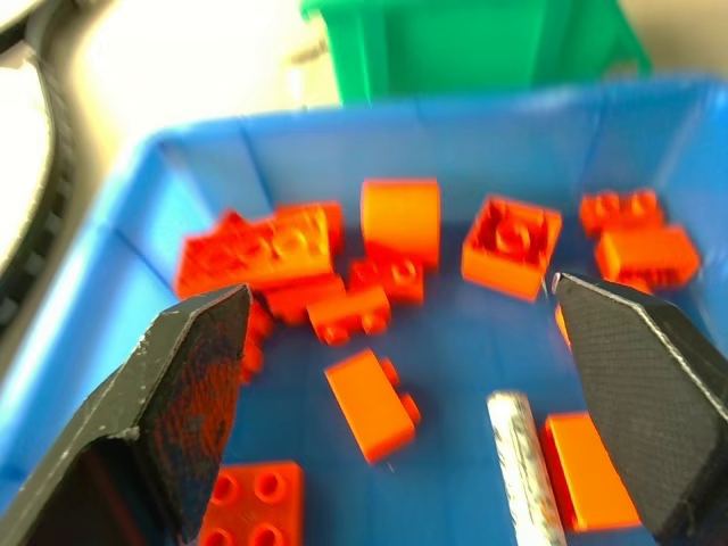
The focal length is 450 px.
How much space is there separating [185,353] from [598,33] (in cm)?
22.8

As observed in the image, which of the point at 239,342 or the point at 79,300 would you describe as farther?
the point at 79,300

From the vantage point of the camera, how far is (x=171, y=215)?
0.594 feet

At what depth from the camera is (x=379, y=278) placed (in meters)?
0.19

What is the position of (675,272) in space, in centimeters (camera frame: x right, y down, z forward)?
(12.1, -0.1, 17.4)

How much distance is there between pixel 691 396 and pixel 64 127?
1.098ft

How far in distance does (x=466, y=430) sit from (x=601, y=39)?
187 mm

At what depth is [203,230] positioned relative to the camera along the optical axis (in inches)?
7.58

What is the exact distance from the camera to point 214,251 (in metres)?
0.18

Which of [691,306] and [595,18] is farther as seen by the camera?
[595,18]

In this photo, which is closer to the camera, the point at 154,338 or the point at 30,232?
the point at 154,338

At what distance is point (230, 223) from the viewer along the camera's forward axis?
0.644ft

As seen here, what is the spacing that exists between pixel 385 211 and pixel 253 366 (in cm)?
8.0

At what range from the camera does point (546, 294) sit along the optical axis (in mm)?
182

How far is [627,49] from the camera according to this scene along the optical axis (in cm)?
21.2

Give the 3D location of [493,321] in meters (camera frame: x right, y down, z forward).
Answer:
(0.051, 0.018, 0.179)

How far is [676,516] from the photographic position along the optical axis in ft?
0.21

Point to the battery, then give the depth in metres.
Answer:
(523, 461), 0.142 metres
